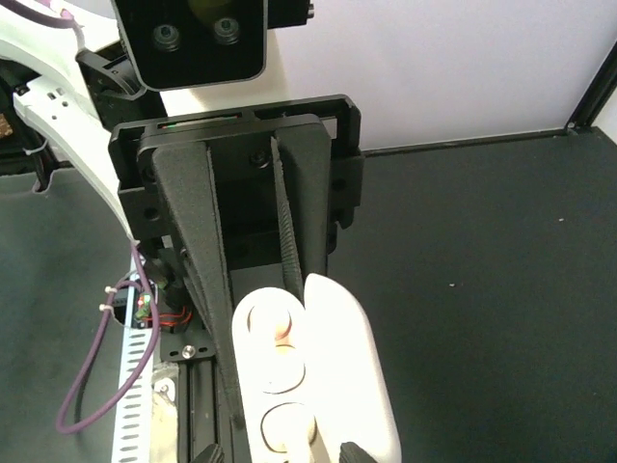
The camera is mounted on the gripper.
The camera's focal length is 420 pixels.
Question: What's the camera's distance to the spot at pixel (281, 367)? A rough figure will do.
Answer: 116 millimeters

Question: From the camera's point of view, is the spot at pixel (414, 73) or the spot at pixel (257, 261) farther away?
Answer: The spot at pixel (414, 73)

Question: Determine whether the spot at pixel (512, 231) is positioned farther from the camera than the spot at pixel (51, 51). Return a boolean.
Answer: True

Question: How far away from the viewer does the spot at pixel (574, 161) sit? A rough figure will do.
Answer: 759 millimeters

